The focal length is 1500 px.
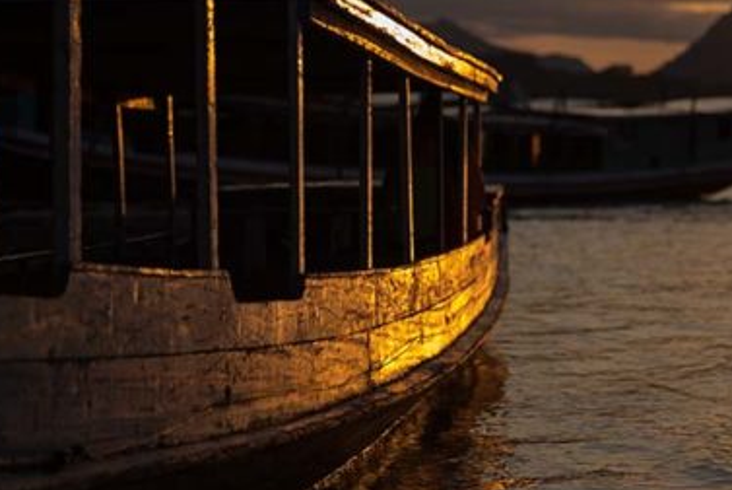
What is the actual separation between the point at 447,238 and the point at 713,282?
54.4ft

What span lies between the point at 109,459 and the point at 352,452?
406 centimetres

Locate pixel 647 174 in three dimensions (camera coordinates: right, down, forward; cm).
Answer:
(1212, -304, 6374)

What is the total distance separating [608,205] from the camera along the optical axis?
67.6m

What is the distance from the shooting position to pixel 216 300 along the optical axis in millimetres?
7974

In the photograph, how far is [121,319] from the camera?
23.1 feet

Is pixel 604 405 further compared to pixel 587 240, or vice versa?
pixel 587 240

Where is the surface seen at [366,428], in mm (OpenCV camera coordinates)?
(4, 1288, 10604)

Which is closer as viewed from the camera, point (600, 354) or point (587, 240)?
point (600, 354)

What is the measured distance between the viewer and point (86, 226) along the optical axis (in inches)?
617

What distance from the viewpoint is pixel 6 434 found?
244 inches

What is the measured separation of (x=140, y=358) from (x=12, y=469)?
3.66 feet

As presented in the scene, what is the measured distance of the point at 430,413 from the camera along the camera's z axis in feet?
48.4

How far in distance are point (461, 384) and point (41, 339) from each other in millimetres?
10445

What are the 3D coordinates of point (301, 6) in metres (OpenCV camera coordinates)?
(-0.38, -1.43, 8.99)

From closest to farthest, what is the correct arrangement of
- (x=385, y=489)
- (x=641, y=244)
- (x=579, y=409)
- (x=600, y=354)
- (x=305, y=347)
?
1. (x=305, y=347)
2. (x=385, y=489)
3. (x=579, y=409)
4. (x=600, y=354)
5. (x=641, y=244)

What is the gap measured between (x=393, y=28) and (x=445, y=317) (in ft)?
12.5

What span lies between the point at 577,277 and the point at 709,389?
1596 centimetres

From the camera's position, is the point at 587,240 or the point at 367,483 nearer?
the point at 367,483

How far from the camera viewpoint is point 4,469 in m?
6.16

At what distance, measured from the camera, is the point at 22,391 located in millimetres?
6305

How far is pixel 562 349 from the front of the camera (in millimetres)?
20296

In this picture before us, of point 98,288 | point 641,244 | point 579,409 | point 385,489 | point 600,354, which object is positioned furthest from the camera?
point 641,244
